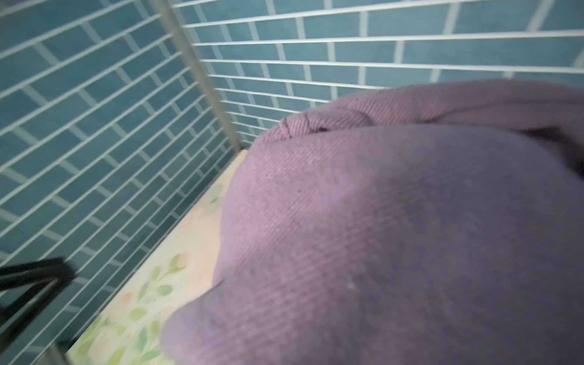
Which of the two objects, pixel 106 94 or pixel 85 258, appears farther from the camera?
pixel 85 258

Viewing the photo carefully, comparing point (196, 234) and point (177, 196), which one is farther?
point (177, 196)

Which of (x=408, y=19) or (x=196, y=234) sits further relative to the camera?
(x=196, y=234)

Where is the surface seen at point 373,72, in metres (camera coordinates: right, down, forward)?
(0.152, -0.199, 0.384)

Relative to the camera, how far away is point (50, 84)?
0.396 metres

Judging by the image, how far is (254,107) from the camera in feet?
2.078

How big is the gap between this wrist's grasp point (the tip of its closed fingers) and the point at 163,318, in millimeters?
562

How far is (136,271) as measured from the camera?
0.639 metres

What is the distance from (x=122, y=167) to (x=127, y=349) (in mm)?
404

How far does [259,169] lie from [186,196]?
71.7cm

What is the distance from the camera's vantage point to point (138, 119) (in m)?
0.529

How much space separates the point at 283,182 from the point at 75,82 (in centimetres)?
59.6

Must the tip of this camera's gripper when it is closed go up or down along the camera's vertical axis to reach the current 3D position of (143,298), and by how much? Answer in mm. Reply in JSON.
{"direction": "down", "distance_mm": 221}

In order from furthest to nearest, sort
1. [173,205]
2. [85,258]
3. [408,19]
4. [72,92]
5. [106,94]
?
1. [173,205]
2. [85,258]
3. [106,94]
4. [72,92]
5. [408,19]

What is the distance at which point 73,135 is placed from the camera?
17.33 inches

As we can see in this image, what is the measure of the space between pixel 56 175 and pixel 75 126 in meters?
0.104

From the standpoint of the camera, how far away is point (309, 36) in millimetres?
396

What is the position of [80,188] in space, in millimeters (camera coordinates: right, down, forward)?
(-493, 4, 474)

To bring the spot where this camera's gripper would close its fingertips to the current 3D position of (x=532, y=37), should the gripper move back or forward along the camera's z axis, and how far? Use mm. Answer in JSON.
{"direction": "forward", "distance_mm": 159}

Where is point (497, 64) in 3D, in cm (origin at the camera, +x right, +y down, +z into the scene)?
(28.7, -16.1, 28.7)

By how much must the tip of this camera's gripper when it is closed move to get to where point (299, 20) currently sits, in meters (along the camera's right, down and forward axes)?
(0.011, -0.338, 0.285)

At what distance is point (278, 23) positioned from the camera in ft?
1.325

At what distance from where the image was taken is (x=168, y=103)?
57.4cm

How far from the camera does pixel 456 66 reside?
312mm

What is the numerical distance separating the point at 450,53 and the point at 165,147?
686mm

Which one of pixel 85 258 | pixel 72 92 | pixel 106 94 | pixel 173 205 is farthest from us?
pixel 173 205

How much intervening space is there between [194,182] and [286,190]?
73.0 centimetres
